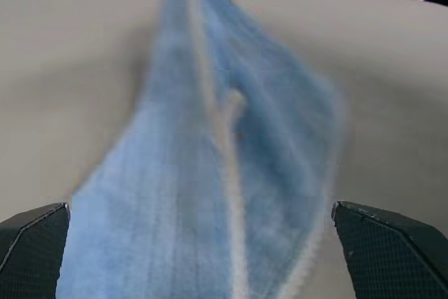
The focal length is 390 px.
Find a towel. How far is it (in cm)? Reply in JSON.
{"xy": [198, 217], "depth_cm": 20.4}
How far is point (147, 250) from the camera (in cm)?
18.6
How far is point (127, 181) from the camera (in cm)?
22.2
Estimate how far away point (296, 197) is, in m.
0.22
